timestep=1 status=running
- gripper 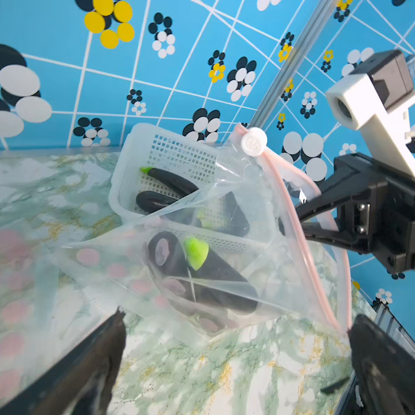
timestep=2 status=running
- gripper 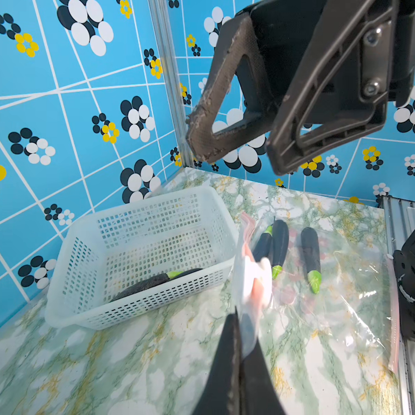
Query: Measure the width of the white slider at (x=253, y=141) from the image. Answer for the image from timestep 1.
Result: 16 mm
